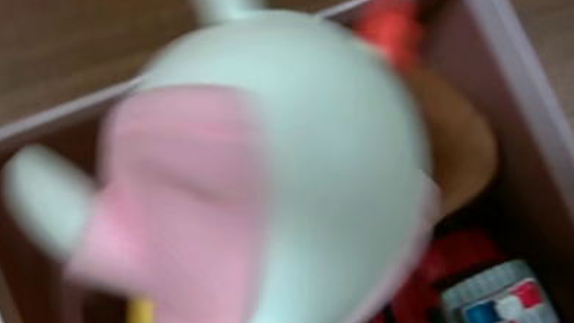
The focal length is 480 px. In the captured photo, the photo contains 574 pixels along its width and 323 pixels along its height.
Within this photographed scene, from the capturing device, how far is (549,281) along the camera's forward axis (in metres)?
0.200

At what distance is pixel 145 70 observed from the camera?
24.4 cm

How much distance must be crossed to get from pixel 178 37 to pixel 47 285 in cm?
14.1

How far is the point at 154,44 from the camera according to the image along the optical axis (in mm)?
248

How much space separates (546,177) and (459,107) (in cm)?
4.4

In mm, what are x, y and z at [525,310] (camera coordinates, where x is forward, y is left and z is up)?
(175, -88, -55)

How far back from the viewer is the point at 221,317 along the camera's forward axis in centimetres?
6.6

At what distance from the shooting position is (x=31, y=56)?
236mm

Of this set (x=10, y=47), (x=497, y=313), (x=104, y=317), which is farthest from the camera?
(x=10, y=47)

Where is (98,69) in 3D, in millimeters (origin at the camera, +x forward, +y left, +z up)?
(240, 96, 47)

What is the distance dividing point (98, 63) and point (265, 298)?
0.687 ft

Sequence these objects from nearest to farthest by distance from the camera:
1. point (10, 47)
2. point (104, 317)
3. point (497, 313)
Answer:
point (497, 313), point (104, 317), point (10, 47)

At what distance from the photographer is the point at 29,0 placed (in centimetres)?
24.2

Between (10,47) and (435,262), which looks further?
(10,47)

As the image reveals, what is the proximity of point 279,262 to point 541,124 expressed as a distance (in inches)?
5.80

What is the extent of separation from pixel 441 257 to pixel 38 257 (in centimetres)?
15.7

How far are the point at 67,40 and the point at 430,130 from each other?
184 millimetres

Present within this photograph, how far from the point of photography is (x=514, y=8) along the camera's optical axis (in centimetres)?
28.7

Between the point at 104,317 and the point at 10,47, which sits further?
the point at 10,47

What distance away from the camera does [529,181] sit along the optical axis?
192 mm

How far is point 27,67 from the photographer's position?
23.5 cm

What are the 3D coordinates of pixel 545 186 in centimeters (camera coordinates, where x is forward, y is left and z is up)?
(18.6, -9.9, -1.0)
